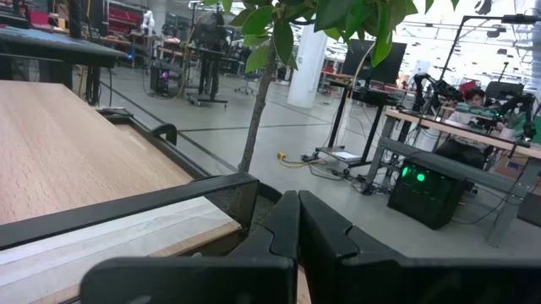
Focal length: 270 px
The spot at pixel [211, 136] appears at a camera distance of 3.38 metres.
The spot at pixel [436, 226] has a depth from the camera of 2.36 metres.
distance from the spot at pixel [24, 62] to the spot at pixel [349, 170] is roughly 2.94 metres
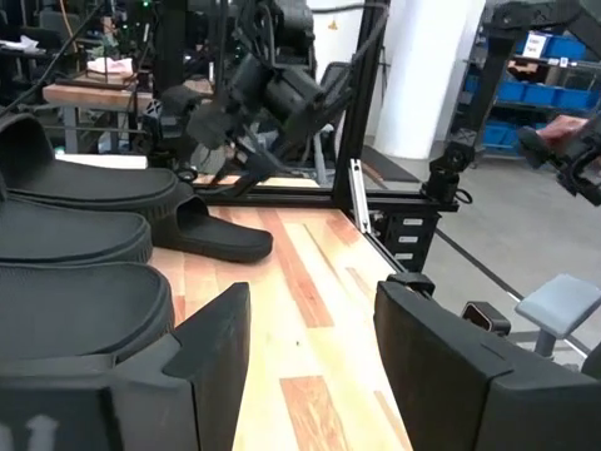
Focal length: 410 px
The spot at pixel [518, 95] appears at a camera distance of 5.09 metres.
The spot at pixel [177, 393] has a depth from the camera of 0.05 metres.
distance from the spot at pixel [481, 238] to the spot at pixel [448, 274] is roughly 0.77 metres
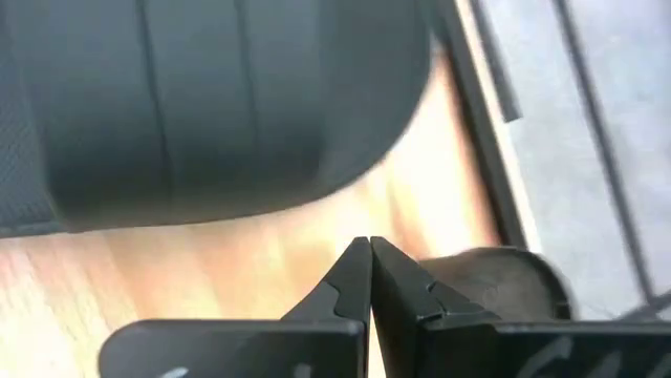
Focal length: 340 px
The spot at pixel [477, 144] appears at a camera distance of 0.34 metres.
The spot at pixel [488, 109] has a depth from the camera of 0.34 metres.
distance from the spot at pixel [433, 126] to the spot at pixel [451, 295] is roughly 0.28 metres
